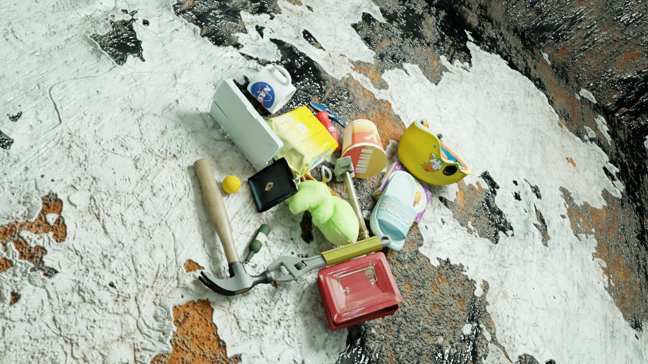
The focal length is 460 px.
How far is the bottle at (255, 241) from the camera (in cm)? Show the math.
Edge pixels: (267, 224), (245, 263)
Real size across the line of sight ≈ 9.6 cm
Size in the image = √((267 − 245)² + (263 − 224)²) = 45 px
Distance = focal length × real size ÷ size in the image = 460 × 9.6 ÷ 45 = 98.1 cm
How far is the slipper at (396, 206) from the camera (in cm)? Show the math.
Edge pixels: (407, 172), (378, 236)
Real size across the line of sight ≈ 18.1 cm
Size in the image = √((407 − 378)² + (236 − 172)²) = 70 px
Distance = focal length × real size ÷ size in the image = 460 × 18.1 ÷ 70 = 118.9 cm
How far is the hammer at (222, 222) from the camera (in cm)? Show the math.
Edge pixels: (196, 160), (263, 283)
Real size across the line of sight ≈ 28.9 cm
Size in the image = √((263 − 196)² + (283 − 160)²) = 140 px
Distance = focal length × real size ÷ size in the image = 460 × 28.9 ÷ 140 = 95.0 cm
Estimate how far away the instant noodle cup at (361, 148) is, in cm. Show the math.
Edge pixels: (363, 119), (363, 178)
Real size across the line of sight ≈ 16.3 cm
Size in the image = 178 − 119 = 59 px
Distance = focal length × real size ÷ size in the image = 460 × 16.3 ÷ 59 = 127.1 cm
